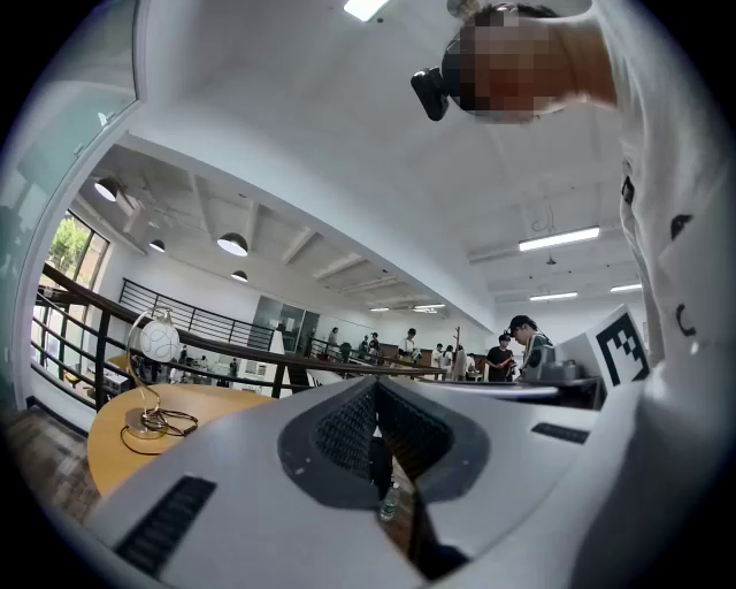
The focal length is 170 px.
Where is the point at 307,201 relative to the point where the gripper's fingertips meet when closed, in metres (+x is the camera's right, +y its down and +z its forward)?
(-0.552, -0.871, 1.266)

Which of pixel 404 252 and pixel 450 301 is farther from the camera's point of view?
pixel 450 301

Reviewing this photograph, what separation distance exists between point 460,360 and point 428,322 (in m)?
3.657

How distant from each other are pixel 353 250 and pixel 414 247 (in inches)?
37.41

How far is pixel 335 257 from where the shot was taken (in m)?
5.070

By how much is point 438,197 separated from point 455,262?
1322mm

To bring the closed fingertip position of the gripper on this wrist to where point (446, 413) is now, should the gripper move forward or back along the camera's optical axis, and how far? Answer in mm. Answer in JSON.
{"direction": "back", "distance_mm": 50}

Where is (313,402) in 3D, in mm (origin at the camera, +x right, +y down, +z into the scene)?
(-26, 50, 72)

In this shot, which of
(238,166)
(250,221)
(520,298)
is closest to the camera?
(238,166)

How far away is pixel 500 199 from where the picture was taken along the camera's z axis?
216.6 centimetres

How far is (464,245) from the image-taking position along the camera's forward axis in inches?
132.35

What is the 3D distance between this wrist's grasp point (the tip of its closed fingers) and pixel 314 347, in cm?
632.0

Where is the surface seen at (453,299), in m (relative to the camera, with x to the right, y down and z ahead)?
(1.487, 0.086, 2.903)

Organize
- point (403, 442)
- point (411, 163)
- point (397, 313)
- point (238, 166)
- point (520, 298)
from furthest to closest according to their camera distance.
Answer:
point (397, 313) → point (520, 298) → point (411, 163) → point (238, 166) → point (403, 442)

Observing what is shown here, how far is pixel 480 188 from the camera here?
2.116m

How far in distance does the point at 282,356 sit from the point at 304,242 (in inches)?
153.22

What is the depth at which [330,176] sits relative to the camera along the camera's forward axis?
5.174ft

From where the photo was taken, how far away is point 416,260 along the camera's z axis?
2.318 m

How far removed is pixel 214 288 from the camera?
438.2cm

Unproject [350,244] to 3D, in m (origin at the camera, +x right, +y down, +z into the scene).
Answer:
(-0.200, -0.520, 1.746)

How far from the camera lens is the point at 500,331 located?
14.711ft

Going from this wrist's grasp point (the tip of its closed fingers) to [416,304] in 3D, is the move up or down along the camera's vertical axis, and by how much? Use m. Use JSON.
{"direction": "down", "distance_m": 0.274}

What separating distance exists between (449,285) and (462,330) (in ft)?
10.391

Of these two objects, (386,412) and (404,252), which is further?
(404,252)

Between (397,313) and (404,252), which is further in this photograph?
(397,313)

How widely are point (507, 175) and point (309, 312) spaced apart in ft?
21.163

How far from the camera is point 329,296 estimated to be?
6.561 meters
